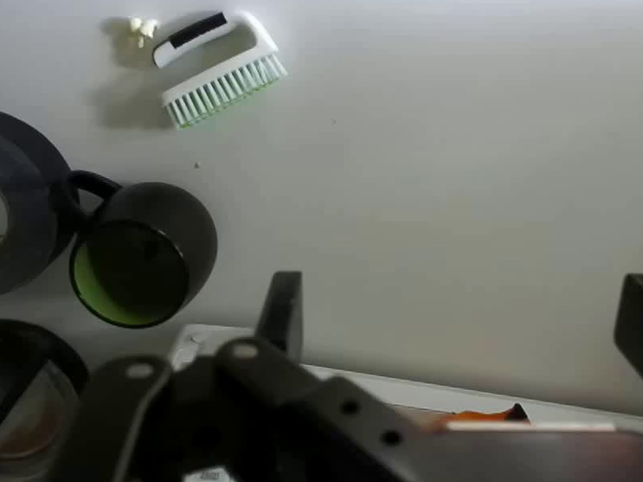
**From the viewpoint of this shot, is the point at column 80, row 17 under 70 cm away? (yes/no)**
yes

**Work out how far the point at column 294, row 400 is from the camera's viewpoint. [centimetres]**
The camera is 9 cm from the point at column 294, row 400.

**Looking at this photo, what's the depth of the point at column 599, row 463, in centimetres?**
9 cm or so.

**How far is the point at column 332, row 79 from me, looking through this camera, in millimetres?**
487 mm, roughly.

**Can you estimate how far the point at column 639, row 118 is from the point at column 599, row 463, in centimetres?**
It comes to 48 cm.

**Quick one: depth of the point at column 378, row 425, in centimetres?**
Depth: 9 cm.

